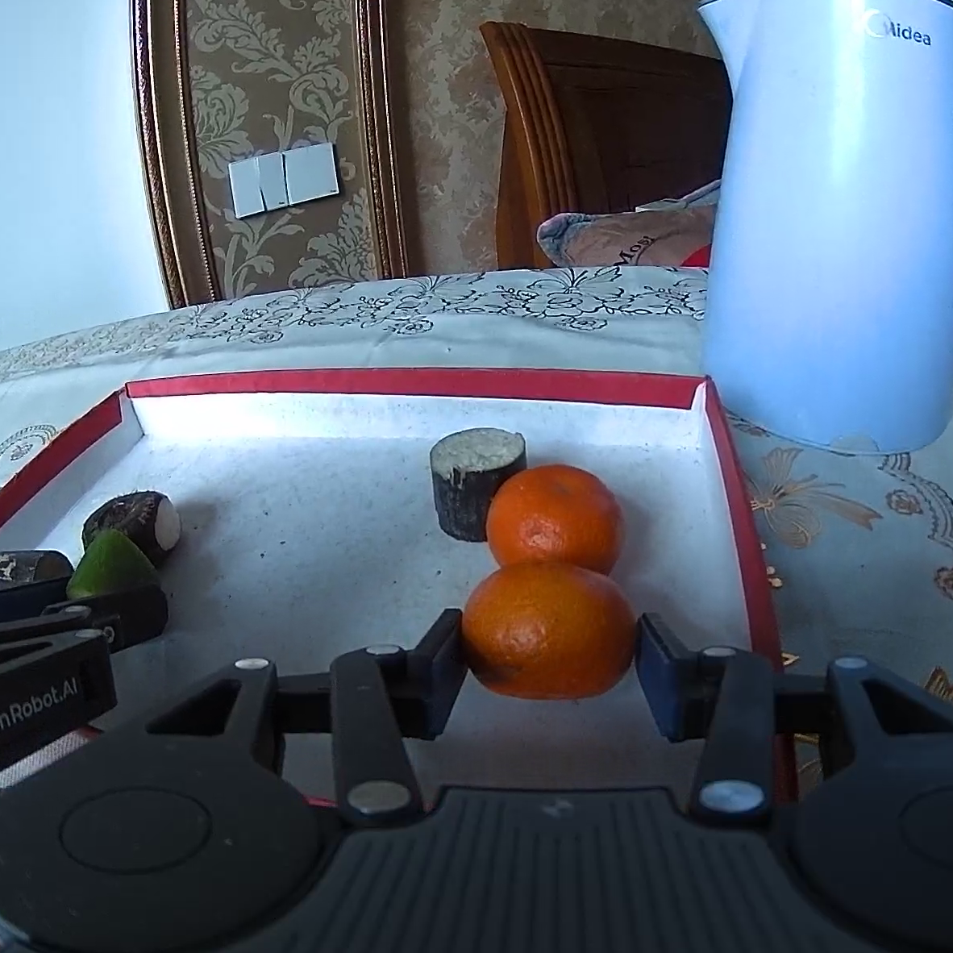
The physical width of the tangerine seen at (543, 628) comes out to 38 mm.
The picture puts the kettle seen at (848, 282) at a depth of 232 mm.
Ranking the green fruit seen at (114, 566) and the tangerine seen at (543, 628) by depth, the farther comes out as the green fruit.
